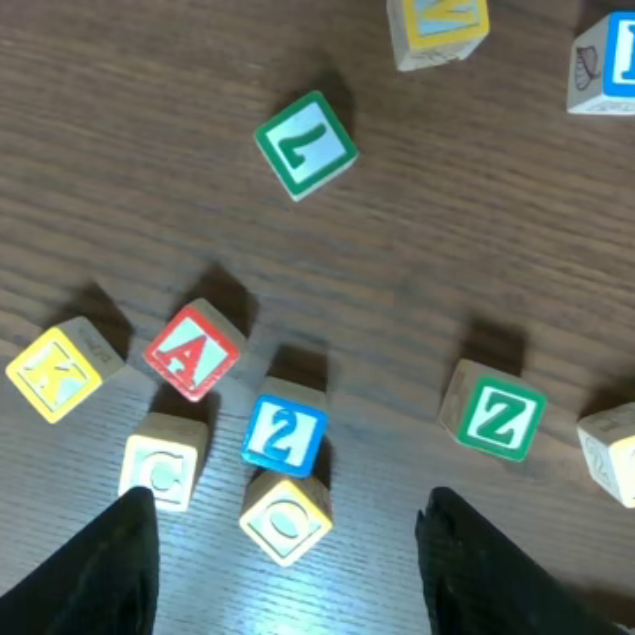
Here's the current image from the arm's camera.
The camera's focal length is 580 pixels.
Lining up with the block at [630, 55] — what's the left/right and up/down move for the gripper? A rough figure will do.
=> right: 13 cm, up: 7 cm
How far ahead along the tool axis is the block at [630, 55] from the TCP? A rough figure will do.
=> roughly 16 cm
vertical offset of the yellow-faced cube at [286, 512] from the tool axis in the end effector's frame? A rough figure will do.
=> down: 10 cm
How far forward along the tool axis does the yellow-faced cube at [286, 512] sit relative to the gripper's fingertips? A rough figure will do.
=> roughly 11 cm
